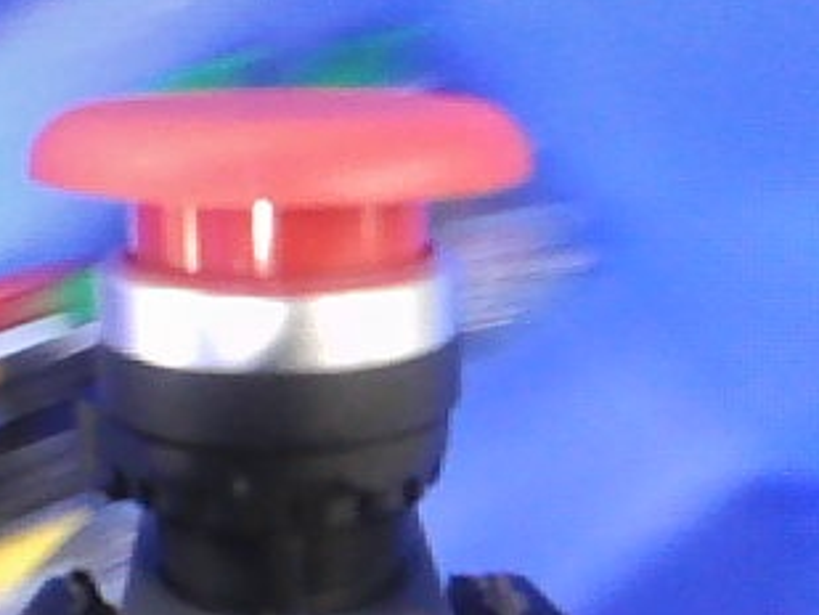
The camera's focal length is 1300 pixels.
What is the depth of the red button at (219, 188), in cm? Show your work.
Real span ≈ 3.3 cm
Endpoints: (62, 188), (504, 188)
Span in pixels = 504 − 62 = 442 px
Distance = focal length × real span / span in pixels = 1300 × 3.3 / 442 = 9.7 cm
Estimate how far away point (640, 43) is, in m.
0.230
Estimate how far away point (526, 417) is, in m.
0.330
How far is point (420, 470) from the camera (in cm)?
10.4
